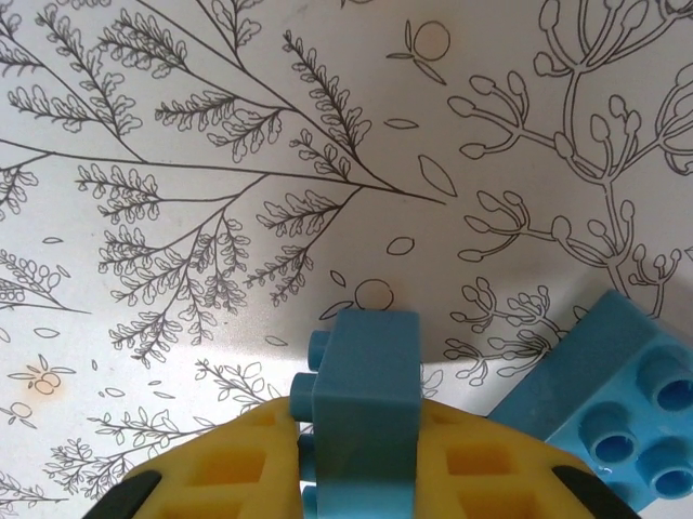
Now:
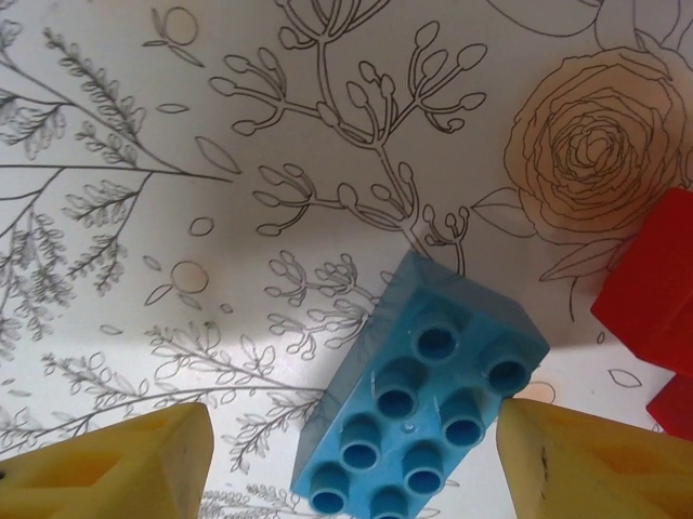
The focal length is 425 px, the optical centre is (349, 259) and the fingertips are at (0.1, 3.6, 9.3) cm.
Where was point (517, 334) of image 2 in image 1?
out of view
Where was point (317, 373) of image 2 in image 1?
[481, 400]
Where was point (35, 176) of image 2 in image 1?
[235, 180]
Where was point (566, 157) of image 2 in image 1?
out of view
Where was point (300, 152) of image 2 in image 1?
[524, 181]
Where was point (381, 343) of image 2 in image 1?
[598, 384]
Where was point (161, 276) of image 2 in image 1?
[345, 292]
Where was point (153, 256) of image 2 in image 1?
[340, 271]
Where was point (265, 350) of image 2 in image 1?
[434, 374]
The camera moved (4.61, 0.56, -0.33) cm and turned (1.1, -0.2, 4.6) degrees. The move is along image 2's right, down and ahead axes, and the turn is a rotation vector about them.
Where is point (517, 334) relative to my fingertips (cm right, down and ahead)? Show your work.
Match in image 1: out of view, so can't triangulate
Estimated depth ~ 8.6 cm
Right of the camera = (x - centre x) * depth / focal length = (517 - 349) * 8.6 / 425 = 3.4 cm
Down from the camera = (y - centre y) * depth / focal length = (334 - 259) * 8.6 / 425 = 1.5 cm
Offset = (right, down, depth) - fingertips = (3.4, 1.5, 8.6) - (0.1, 3.6, 9.3) = (3.3, -2.1, -0.7) cm
Between the fingers? no
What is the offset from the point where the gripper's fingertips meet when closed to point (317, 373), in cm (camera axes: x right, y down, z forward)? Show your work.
Match in image 1: (481, 400)
Lens distortion: small
Without the rotation = (481, 400) rotated by (-1.1, 0.2, -4.6) degrees = (495, 398)
Shift in x = 495 - 317 = 178 px
Pixels from centre = 495 - 349 = 146 px
Depth = (focal length * move right - pixels from centre * move ahead) / shift = (425 * 4.61 - 146 * (-0.33)) / 178 = (1959.25 - (-48.18)) / 178 = 2007.43 / 178 = 11.3 cm
Right of the camera = (x - centre x) * depth / focal length = (317 - 349) * 11.3 / 425 = -0.9 cm
Down from the camera = (y - centre y) * depth / focal length = (373 - 259) * 11.3 / 425 = 3.0 cm
Offset = (right, down, depth) - fingertips = (-0.9, 3.0, 11.3) - (0.1, 3.6, 9.3) = (-1.0, -0.6, 2.0) cm
Between the fingers? no
